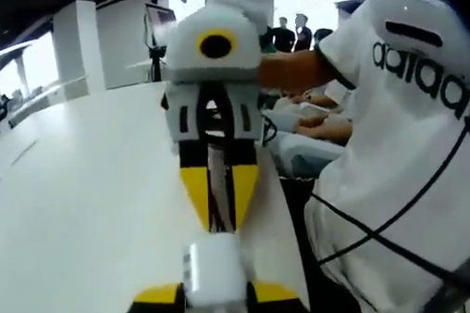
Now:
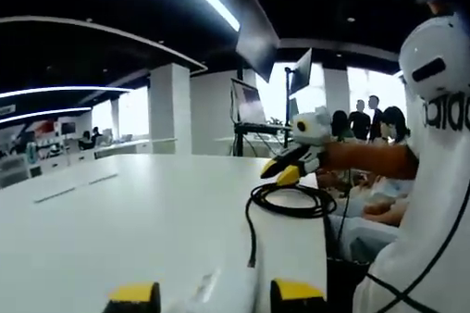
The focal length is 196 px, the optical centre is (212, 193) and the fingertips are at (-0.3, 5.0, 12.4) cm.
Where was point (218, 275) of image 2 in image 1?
[196, 253]
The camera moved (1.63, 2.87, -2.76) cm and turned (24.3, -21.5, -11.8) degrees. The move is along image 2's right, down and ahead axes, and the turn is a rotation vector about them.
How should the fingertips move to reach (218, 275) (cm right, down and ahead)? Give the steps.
Same point in image 1: (196, 253)
Lens distortion: small
Corrected for the turn = (196, 253) rotated by (-24.3, 21.5, 11.8) degrees = (251, 372)
Parallax in y = 372 - 275 = 97 px
Pixels from centre = 372 - 193 = 179 px
Depth = (focal length * move down - pixels from centre * move ahead) / parallax = (196 * 2.87 - 179 * (-2.76)) / 97 = (562.52 - (-494.04)) / 97 = 1056.56 / 97 = 10.9 cm
Right of the camera ≈ 0.4 cm
Down from the camera ≈ 4.9 cm
Offset = (right, down, depth) - fingertips = (0.4, 4.9, 10.9) - (-0.3, 5.0, 12.4) = (0.7, -0.1, -1.5) cm
Between the fingers? yes
